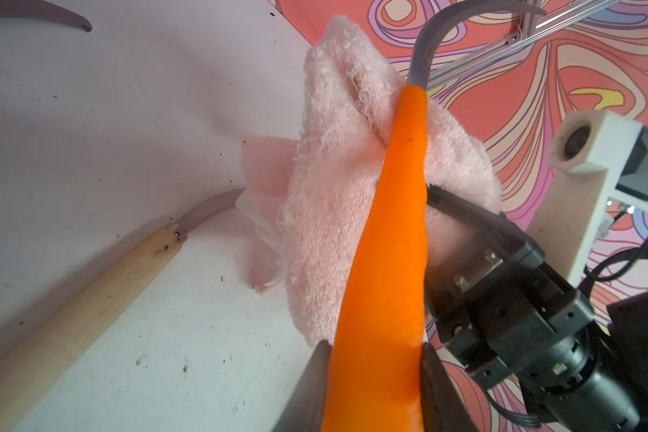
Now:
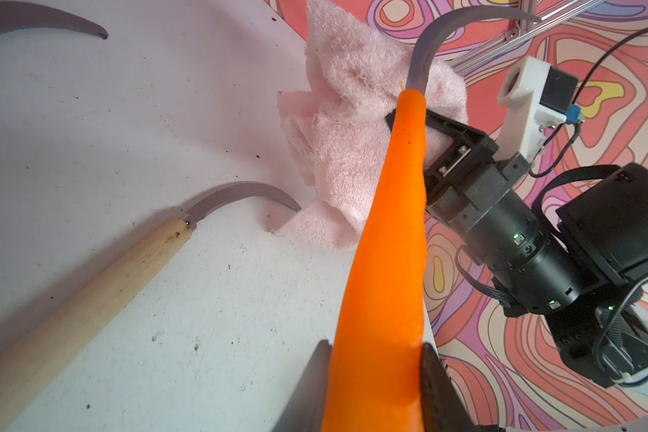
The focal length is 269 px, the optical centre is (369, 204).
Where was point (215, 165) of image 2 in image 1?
[208, 169]
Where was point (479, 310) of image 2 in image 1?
hidden
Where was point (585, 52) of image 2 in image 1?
[586, 59]
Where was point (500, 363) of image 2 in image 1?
hidden
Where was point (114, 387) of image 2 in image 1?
[92, 419]
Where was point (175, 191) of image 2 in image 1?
[164, 199]
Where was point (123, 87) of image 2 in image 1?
[109, 85]
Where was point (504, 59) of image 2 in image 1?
[504, 63]
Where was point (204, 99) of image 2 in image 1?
[197, 98]
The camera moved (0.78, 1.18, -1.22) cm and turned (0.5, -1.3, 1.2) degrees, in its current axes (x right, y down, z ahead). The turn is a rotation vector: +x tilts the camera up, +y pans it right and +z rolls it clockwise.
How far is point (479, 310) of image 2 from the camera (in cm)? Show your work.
Match in image 1: hidden, so can't triangulate
Estimated depth ~ 70.3 cm
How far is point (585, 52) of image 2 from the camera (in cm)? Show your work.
Match in image 1: (586, 59)
Lens distortion: small, but non-square pixels can throw off triangulation
Estimated depth ~ 66.1 cm
